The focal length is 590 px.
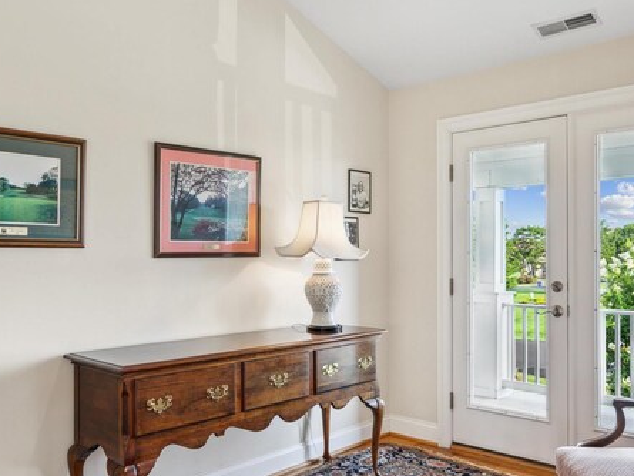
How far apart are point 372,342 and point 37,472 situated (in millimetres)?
1745

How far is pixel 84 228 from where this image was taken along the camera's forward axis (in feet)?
8.64

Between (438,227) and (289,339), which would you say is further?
(438,227)

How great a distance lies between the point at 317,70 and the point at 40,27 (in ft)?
5.42

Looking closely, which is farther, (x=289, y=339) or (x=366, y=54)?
(x=366, y=54)

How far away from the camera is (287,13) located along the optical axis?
11.6 feet

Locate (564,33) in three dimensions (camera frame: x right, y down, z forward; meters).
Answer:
(1.37, -1.12, 3.24)

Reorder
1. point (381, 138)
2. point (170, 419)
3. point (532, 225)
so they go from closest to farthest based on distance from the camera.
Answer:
point (170, 419) < point (532, 225) < point (381, 138)

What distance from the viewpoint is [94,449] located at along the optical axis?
8.20 ft

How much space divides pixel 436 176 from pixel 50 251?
95.8 inches

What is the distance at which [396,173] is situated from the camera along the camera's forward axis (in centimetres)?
418

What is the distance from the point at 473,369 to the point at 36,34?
9.89 feet

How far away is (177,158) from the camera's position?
2.96 m

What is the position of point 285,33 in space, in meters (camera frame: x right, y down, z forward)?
(-0.18, -1.20, 3.53)

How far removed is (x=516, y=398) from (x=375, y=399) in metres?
0.94

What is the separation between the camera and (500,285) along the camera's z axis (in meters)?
3.62

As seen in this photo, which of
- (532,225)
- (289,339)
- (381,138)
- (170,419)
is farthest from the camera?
(381,138)

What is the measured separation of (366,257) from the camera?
13.2 feet

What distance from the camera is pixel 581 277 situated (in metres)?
3.25

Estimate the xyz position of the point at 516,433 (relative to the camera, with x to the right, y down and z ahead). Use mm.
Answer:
(1234, 1211, 3505)

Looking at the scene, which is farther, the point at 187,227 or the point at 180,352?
the point at 187,227

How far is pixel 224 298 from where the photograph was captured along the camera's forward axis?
124 inches

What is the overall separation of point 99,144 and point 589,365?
9.21 ft
